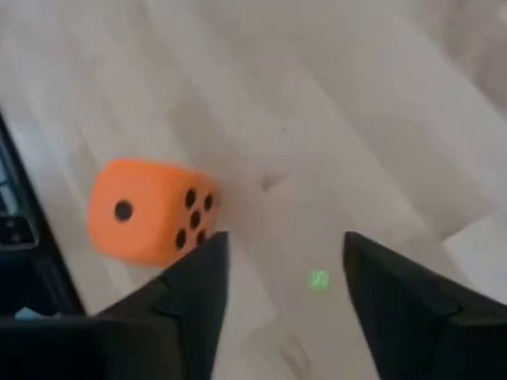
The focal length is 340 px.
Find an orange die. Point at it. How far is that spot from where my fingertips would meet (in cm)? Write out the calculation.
Where the fingertips would meet: pixel (291, 247), depth ≈ 10.9 cm
Orange die: pixel (152, 205), depth ≈ 23.9 cm
Forward = object depth - fingertip depth = 23.9 - 10.9 = 13.0 cm
Right of the fingertips ≈ -8.4 cm
Down from the fingertips ≈ -0.7 cm
Distance = √(forward² + right² + down²) = √(13.0² + (-8.4)² + (-0.7)²) = 15.5 cm
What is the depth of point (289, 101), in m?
0.313
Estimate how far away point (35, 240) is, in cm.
37.2
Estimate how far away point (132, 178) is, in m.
0.244
